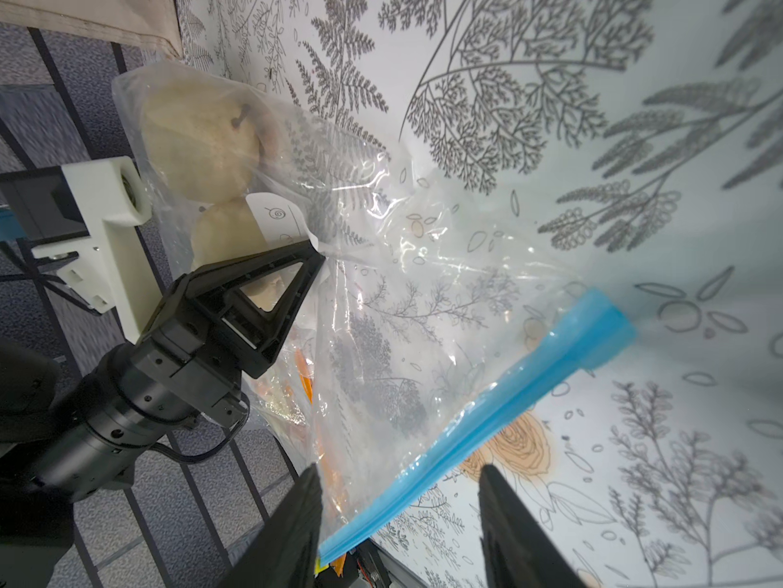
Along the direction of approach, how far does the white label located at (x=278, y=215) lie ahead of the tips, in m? 0.149 meters
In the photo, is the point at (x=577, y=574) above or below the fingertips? Below
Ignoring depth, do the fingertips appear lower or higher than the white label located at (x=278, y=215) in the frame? Lower
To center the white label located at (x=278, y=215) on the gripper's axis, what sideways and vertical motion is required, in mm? Left by 77 millimeters / up by 37 millimeters
